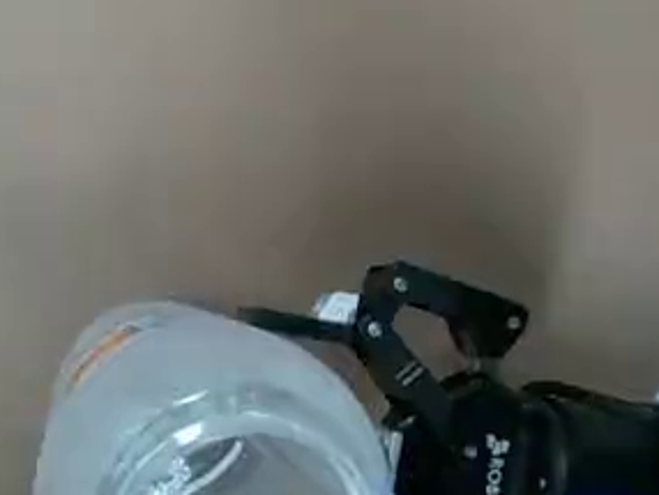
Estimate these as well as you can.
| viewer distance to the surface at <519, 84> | 0.47 meters. |
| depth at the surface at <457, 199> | 0.46 meters. |
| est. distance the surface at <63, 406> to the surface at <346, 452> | 0.10 meters. |
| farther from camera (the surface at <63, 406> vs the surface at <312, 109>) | The surface at <312, 109>. |
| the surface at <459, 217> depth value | 0.46 meters. |
